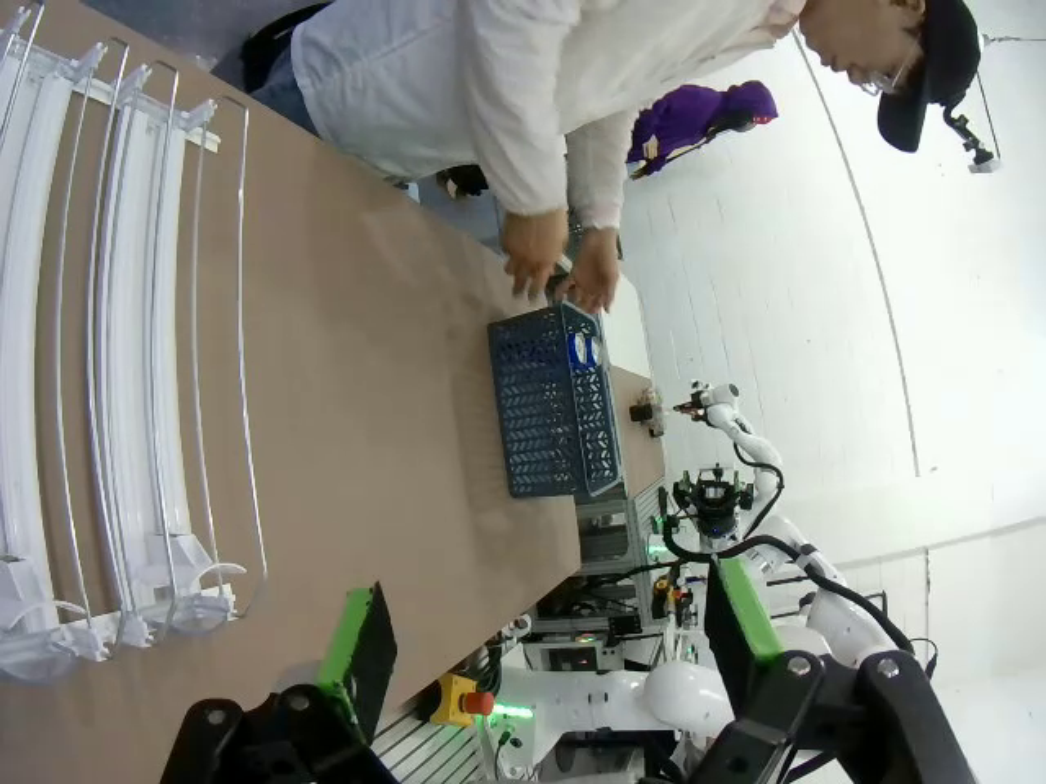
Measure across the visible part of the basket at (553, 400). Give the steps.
True span ≈ 27.2 cm
Endpoints: (541, 310), (567, 493)
Span in pixels = sqrt((567 - 541)^2 + (493 - 310)^2) = 185 px
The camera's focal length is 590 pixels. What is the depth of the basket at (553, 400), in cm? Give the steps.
Depth = focal length * true span / span in pixels = 590 * 27.2 / 185 = 86.7 cm
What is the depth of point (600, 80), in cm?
61.2
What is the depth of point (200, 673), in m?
0.34
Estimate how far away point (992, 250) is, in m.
3.56
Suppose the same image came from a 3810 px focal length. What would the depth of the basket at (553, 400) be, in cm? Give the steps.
Depth = focal length * true span / span in pixels = 3810 * 27.2 / 185 = 560.2 cm
